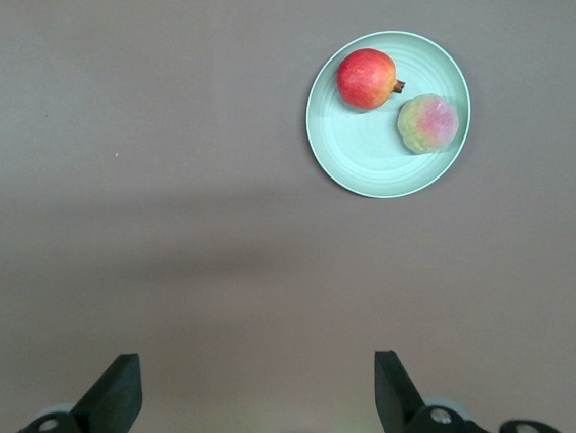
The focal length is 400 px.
1. Which one would be too big for the other's tight-fitting case, the plate at [358, 146] or the fruit at [367, 83]?
the plate
2. If your backpack had only a little room left, which would be easier to squeeze in: the fruit at [367, 83] or the plate at [358, 146]?
the fruit
